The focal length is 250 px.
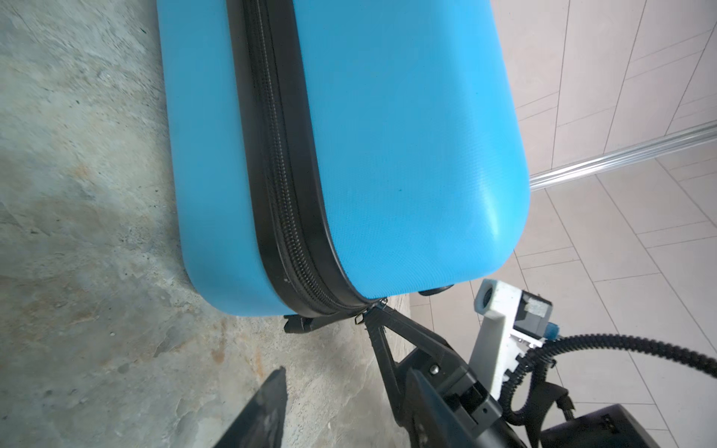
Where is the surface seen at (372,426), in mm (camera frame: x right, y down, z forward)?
(37, 260, 369)

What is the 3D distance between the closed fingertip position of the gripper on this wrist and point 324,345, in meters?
0.231

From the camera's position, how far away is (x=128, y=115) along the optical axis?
172 millimetres

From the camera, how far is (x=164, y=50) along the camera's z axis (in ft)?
0.544

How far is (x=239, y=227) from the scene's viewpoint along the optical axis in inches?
5.52

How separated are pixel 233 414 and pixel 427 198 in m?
0.202

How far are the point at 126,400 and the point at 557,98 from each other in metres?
0.908

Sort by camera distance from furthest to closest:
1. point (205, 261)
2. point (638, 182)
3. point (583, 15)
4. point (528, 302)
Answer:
1. point (638, 182)
2. point (583, 15)
3. point (528, 302)
4. point (205, 261)

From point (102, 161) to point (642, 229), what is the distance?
1.020 m

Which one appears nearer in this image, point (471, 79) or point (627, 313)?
point (471, 79)

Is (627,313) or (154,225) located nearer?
(154,225)

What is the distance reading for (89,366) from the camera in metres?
0.128

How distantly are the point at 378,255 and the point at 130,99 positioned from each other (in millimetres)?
202

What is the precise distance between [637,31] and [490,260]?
781 millimetres

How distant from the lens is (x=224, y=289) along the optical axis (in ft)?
0.504

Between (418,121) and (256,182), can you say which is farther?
(256,182)

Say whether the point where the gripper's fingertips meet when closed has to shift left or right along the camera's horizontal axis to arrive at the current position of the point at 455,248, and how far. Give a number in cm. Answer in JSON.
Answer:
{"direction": "right", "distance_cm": 4.7}

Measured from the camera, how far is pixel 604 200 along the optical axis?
70.8cm

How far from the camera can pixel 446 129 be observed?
99 millimetres

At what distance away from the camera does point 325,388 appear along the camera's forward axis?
29.4 centimetres

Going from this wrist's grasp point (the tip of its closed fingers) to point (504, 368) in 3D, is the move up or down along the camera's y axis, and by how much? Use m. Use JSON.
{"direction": "down", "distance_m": 0.050}

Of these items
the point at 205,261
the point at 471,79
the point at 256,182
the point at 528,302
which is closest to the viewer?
the point at 471,79

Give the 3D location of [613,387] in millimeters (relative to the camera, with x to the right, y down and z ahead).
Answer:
(569, 298, 532)

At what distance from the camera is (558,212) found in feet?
2.465

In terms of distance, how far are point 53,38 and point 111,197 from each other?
3.57 inches

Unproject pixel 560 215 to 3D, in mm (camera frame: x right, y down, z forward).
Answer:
(636, -61, 745)

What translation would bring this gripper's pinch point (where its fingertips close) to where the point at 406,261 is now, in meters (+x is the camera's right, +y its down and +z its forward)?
(0.028, -0.040, 0.022)
